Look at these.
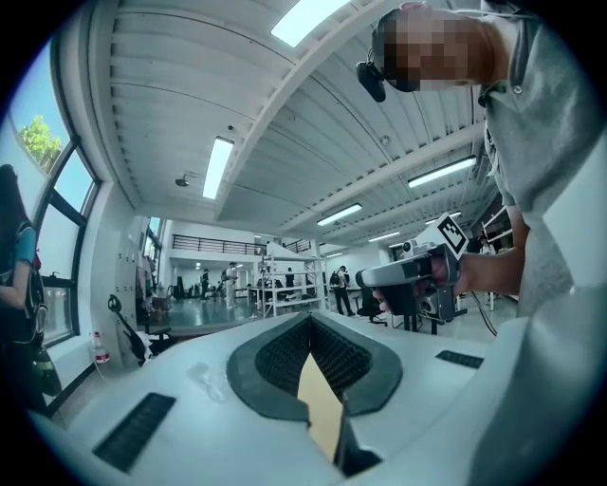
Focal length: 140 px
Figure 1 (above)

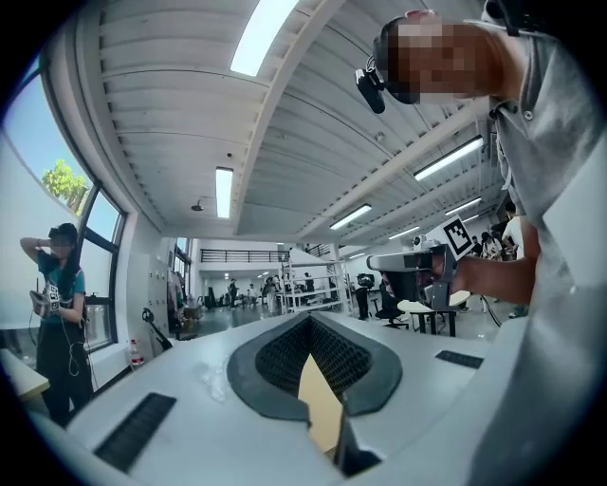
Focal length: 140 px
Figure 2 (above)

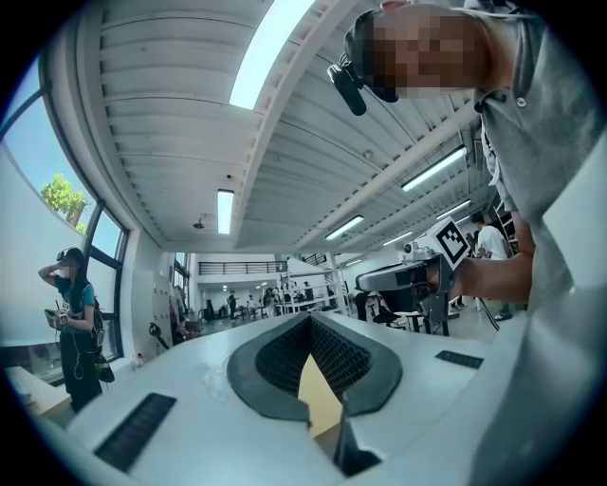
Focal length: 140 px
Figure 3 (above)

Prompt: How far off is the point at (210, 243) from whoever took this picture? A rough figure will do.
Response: 3.3 meters

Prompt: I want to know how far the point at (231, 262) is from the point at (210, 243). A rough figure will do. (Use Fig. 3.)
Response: 2.7 meters

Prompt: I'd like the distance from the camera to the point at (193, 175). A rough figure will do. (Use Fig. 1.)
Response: 1.9 meters

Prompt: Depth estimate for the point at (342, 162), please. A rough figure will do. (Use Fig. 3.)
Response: 1.9 meters

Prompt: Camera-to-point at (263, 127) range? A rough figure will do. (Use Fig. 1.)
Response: 1.2 meters

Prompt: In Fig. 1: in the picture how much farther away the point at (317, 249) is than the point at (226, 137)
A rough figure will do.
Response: 3.4 meters

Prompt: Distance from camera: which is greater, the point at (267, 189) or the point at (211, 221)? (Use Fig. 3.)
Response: the point at (211, 221)

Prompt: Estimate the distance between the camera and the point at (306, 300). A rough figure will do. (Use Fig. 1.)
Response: 3.9 meters

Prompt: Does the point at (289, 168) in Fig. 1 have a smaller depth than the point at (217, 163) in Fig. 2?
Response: no

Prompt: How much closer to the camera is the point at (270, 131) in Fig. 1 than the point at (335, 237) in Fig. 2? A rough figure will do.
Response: 3.3 meters

